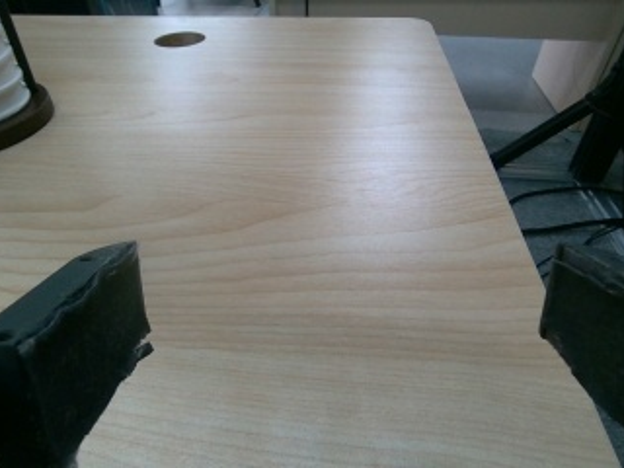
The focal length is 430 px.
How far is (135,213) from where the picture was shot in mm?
205

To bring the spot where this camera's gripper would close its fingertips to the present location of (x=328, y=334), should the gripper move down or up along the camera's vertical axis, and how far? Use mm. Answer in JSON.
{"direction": "down", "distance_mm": 30}

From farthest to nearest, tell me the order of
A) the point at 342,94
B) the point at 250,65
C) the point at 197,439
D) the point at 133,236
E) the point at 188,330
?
1. the point at 250,65
2. the point at 342,94
3. the point at 133,236
4. the point at 188,330
5. the point at 197,439

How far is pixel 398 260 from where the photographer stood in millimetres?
180

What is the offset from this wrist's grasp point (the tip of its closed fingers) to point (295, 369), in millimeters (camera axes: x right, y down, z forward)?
(-13, 39, 29)

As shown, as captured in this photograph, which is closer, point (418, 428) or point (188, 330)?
point (418, 428)

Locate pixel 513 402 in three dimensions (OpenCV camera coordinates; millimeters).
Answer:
(63, 53, 133)

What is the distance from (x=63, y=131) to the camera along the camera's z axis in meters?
0.270

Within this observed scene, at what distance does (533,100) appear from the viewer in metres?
1.880

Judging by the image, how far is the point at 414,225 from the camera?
19.8 cm

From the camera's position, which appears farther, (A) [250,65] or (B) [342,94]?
(A) [250,65]

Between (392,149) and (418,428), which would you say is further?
(392,149)

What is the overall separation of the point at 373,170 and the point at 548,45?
2.131 meters

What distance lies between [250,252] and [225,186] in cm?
5.3

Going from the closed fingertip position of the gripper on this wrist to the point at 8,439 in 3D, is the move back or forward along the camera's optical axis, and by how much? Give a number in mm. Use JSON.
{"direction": "back", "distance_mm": 54}

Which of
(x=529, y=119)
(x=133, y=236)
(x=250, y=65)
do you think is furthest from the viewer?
(x=529, y=119)

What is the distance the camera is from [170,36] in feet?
1.389

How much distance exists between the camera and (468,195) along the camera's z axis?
215mm

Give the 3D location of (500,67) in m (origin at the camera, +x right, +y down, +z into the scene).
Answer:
(0.962, -0.852, 2.164)

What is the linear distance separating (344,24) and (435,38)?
99 mm

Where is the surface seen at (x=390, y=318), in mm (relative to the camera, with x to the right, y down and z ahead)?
(29, 31, 157)

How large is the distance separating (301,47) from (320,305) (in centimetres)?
30.2

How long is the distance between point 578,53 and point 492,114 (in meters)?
0.365

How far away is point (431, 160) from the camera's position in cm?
24.1

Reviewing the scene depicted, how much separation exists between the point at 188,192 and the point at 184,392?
0.113 metres

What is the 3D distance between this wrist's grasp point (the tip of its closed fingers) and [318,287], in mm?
59

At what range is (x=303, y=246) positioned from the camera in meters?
0.187
